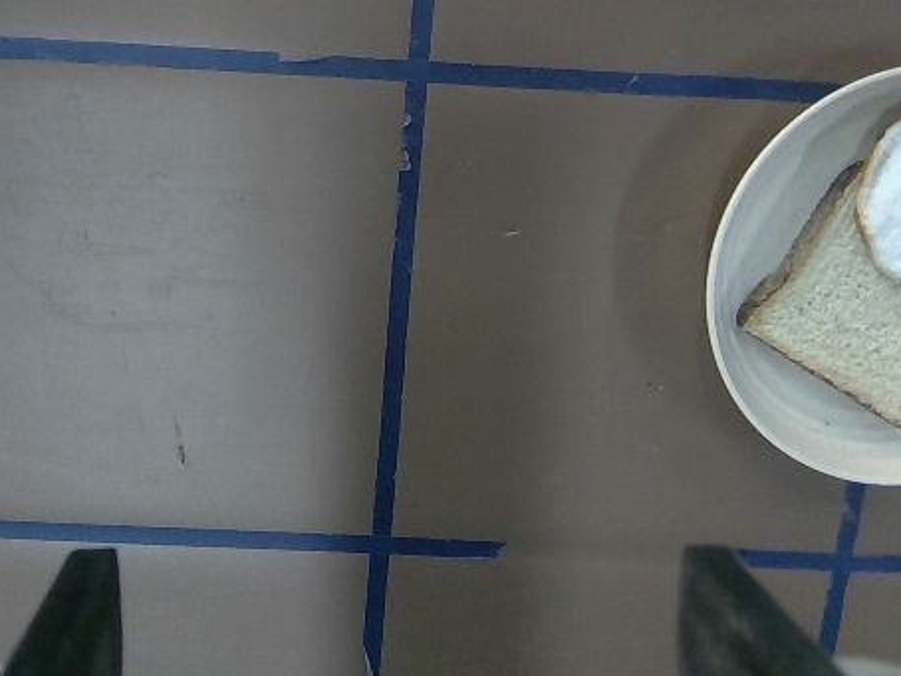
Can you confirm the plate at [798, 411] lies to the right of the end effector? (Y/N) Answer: Y.
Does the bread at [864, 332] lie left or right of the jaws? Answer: Right for the bread at [864, 332].
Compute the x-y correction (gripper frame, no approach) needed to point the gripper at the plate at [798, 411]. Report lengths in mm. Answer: It's 220 mm to the right and 59 mm down.
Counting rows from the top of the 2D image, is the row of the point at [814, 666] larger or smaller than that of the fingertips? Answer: The row number is larger for the point at [814, 666].
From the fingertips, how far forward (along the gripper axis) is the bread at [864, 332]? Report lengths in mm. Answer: 276 mm ahead.
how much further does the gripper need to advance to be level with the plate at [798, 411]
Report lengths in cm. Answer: The plate at [798, 411]: 28.9 cm.
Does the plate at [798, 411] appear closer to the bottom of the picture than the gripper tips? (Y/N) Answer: N.
